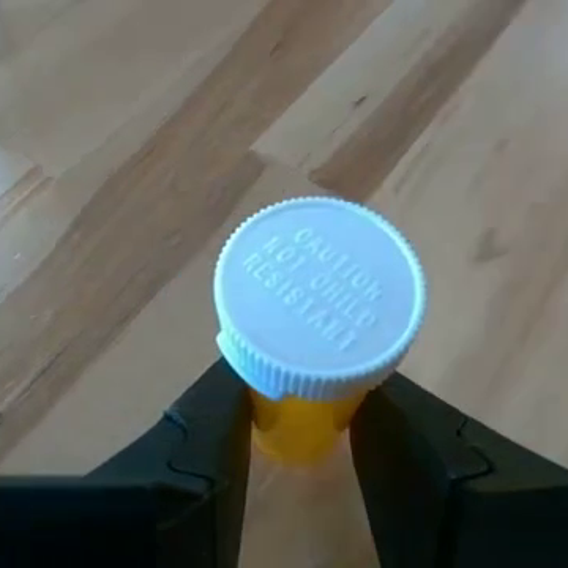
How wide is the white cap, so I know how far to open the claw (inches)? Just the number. 1.0
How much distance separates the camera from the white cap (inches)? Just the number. 2.5
